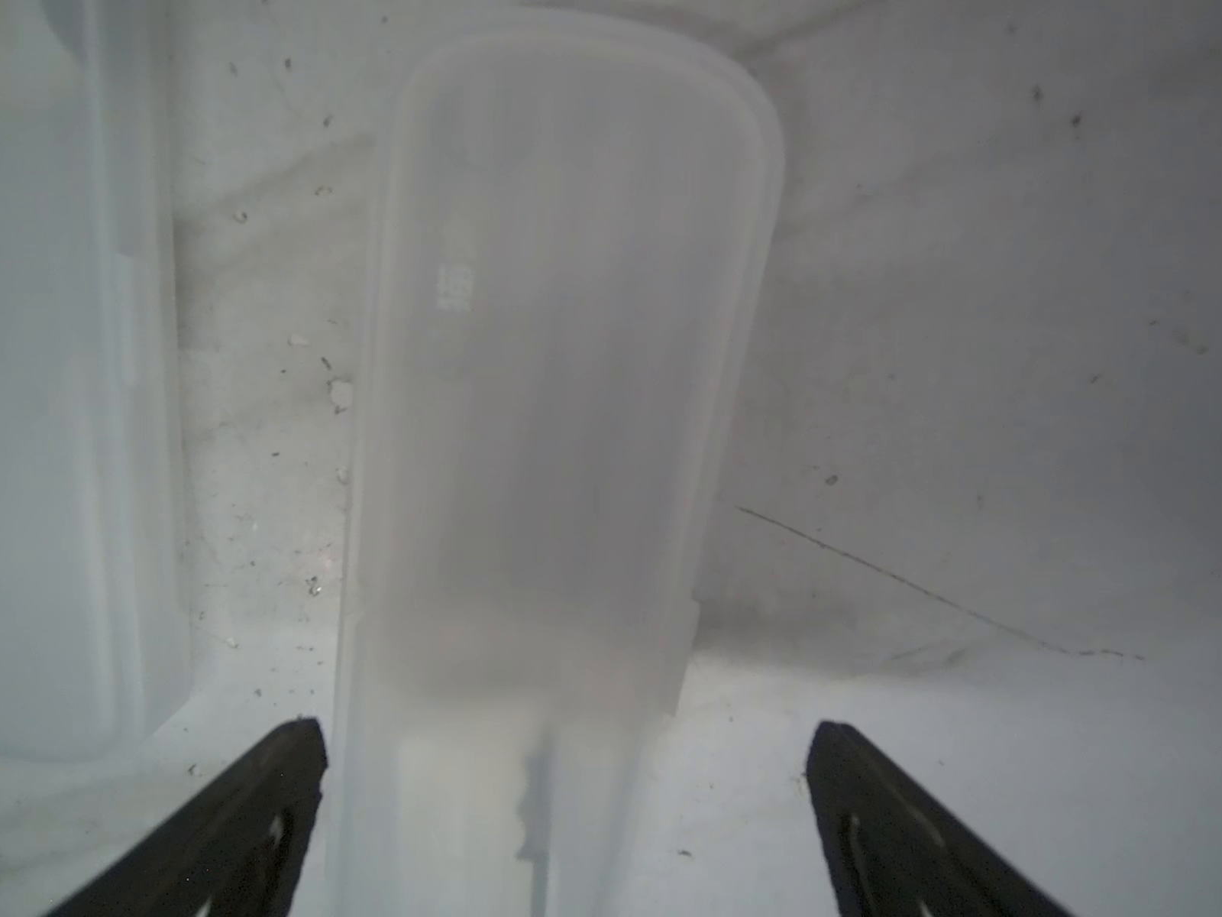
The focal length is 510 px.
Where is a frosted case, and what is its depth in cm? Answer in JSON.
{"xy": [583, 154], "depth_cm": 10.6}
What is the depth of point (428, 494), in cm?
12.3
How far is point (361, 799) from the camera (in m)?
0.144
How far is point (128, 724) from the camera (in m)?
0.140
